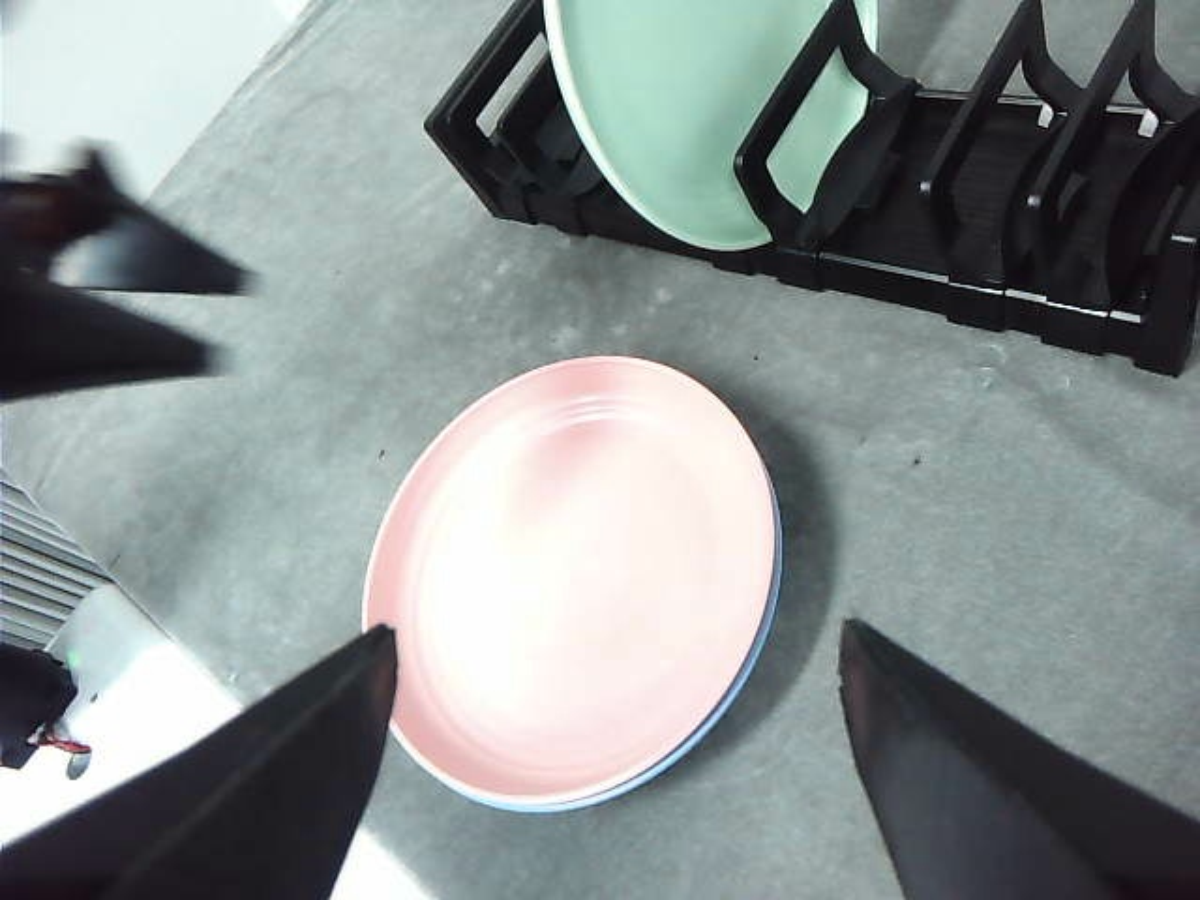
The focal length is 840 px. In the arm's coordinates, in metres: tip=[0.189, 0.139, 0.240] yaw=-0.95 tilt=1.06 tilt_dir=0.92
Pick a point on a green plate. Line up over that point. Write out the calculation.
Green plate: pixel (685, 104)
Where the gripper would land: (920, 877)
Error right in the image ~ -0.023 m
Error up in the image ~ 0.308 m
Image right, in the arm's axes = (cos(yaw), sin(yaw)) = (cos(-0.95), sin(-0.95)) = (0.582, -0.813)
Image up, in the arm's axes = (-sin(yaw), cos(yaw)) = (0.813, 0.582)
Move = error right * image right + error up * image up = -0.023 * (0.582, -0.813) + 0.308 * (0.813, 0.582) = (0.237, 0.198) m
New position = tip + move = (0.189, 0.139) + (0.237, 0.198) = (0.426, 0.337) m
Length of the move = sqrt(0.237**2 + 0.198**2) = 0.309 m
Lined up before the move (within 0.02 m)? 0.309 >= 0.02, so no
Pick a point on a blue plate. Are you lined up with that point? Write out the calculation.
Blue plate: pixel (726, 702)
Where the gripper would land: (920, 877)
Error right in the image ~ -0.053 m
Error up in the image ~ 0.058 m
Image right, in the arm's axes = (cos(yaw), sin(yaw)) = (cos(-0.95), sin(-0.95)) = (0.582, -0.813)
Image up, in the arm's axes = (-sin(yaw), cos(yaw)) = (0.813, 0.582)
Move = error right * image right + error up * image up = -0.053 * (0.582, -0.813) + 0.058 * (0.813, 0.582) = (0.016, 0.077) m
New position = tip + move = (0.189, 0.139) + (0.016, 0.077) = (0.205, 0.216) m
Length of the move = sqrt(0.016**2 + 0.077**2) = 0.079 m
Lined up (within 0.02 m)? 0.079 >= 0.02, so no
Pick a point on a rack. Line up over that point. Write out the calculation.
Rack: pixel (975, 209)
Where the gripper would land: (920, 877)
Error right in the image ~ 0.081 m
Error up in the image ~ 0.258 m
Image right, in the arm's axes = (cos(yaw), sin(yaw)) = (cos(-0.95), sin(-0.95)) = (0.582, -0.813)
Image up, in the arm's axes = (-sin(yaw), cos(yaw)) = (0.813, 0.582)
Move = error right * image right + error up * image up = 0.081 * (0.582, -0.813) + 0.258 * (0.813, 0.582) = (0.257, 0.084) m
New position = tip + move = (0.189, 0.139) + (0.257, 0.084) = (0.446, 0.223) m
Length of the move = sqrt(0.257**2 + 0.084**2) = 0.270 m
Lined up before the move (within 0.02 m)? 0.270 >= 0.02, so no
